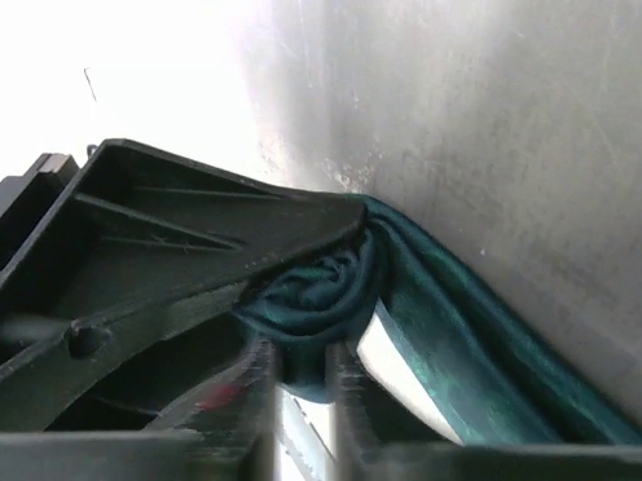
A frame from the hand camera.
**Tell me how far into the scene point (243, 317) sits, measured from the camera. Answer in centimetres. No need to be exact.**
14 cm

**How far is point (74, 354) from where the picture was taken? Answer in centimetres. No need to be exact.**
12 cm

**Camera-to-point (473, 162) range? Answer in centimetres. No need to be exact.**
11 cm

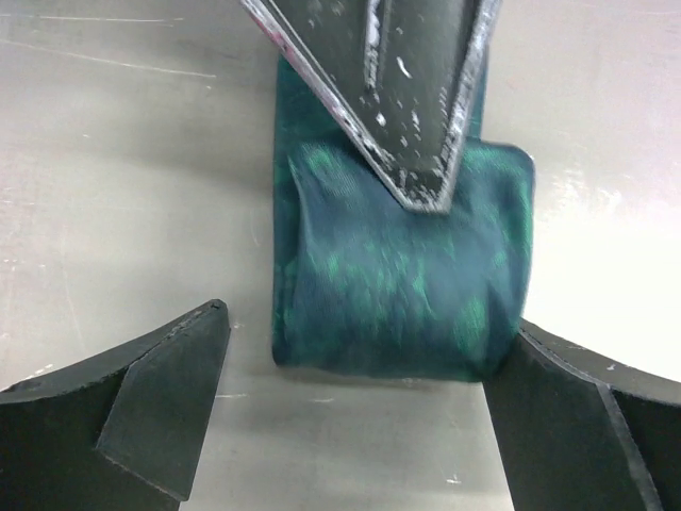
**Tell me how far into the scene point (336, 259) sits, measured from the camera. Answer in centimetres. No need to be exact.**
10 cm

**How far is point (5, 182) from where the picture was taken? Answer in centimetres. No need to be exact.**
16 cm

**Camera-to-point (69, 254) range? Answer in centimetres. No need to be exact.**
15 cm

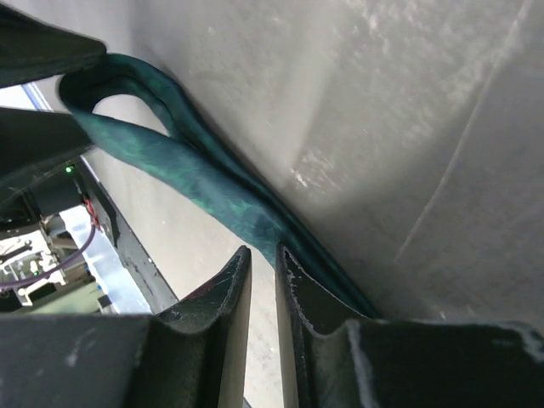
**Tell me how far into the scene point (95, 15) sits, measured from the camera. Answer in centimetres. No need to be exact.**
21 cm

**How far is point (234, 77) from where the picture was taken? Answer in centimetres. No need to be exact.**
13 cm

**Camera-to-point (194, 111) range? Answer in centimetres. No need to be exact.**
16 cm

